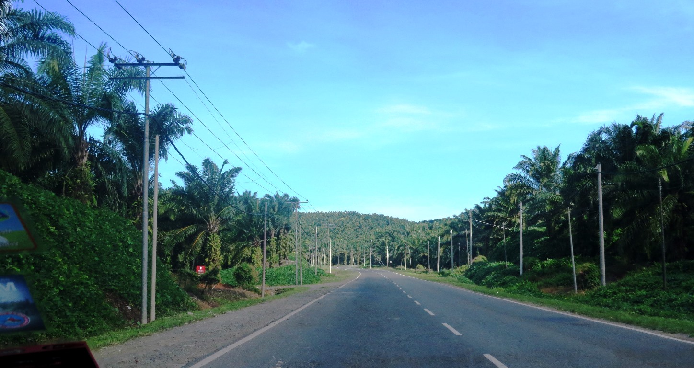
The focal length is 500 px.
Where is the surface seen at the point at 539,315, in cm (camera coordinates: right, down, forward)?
(680, 465, 1780)

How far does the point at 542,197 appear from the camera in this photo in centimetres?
4831

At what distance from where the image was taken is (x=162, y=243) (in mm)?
39688

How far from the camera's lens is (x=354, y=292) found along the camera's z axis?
115 ft

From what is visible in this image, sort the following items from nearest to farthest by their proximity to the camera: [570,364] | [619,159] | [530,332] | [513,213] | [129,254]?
[570,364] → [530,332] → [129,254] → [619,159] → [513,213]

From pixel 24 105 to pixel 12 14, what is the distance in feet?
11.0

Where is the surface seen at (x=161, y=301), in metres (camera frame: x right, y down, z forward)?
(-7.77, 4.90, 21.06)

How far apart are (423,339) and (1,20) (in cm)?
1856

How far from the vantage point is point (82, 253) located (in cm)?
1589

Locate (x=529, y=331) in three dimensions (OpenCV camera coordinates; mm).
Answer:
(4766, 3842, 13125)

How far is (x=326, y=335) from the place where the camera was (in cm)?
1267

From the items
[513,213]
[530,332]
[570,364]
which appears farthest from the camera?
[513,213]

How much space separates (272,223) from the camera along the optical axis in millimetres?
60094

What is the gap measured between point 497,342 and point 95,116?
66.3 ft

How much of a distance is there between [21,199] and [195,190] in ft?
81.0

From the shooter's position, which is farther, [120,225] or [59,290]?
[120,225]

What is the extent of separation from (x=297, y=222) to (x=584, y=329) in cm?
4087

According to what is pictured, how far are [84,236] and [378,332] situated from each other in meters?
10.3

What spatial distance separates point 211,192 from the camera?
125ft

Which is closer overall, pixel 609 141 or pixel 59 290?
pixel 59 290

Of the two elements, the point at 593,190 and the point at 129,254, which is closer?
the point at 129,254

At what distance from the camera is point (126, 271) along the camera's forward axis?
19.2m

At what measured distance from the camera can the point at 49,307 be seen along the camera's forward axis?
12312 millimetres
